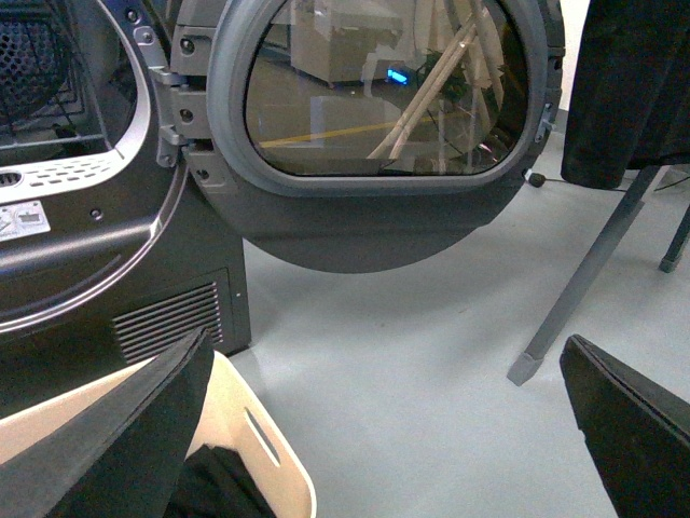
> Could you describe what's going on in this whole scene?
A dark front-loading laundry machine, which looks like a dryer, stands with its round glass door swung open over a smooth grey floor. A light-coloured basket with a dark cloth inside sits in front of it, and black material hangs above grey legs on the right. Two dark gripper fingers reach in from the lower corners.
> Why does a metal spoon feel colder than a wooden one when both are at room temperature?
Metal conducts heat away from your hand much faster than wood does, so it feels colder.
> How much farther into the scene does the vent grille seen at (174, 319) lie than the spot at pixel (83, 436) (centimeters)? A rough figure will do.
60
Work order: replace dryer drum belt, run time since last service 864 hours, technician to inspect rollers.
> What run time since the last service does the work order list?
The work order lists a run time of 864 hours since the last service.
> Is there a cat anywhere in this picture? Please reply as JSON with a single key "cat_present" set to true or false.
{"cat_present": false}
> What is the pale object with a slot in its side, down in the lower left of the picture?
It is a light-coloured basket or bin with a handle slot.
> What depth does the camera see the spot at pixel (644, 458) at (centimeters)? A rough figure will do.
8
